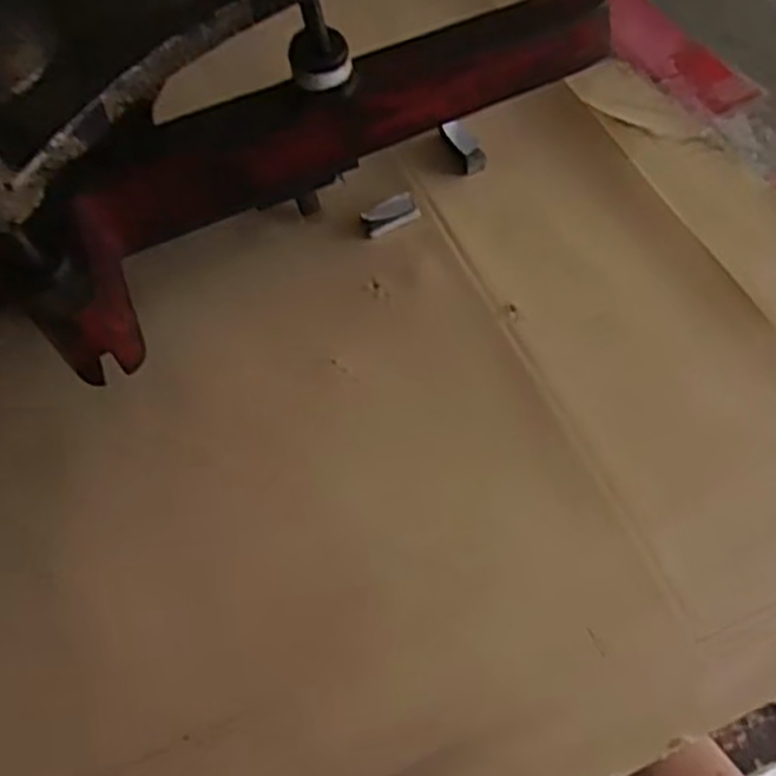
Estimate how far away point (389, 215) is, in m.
0.382
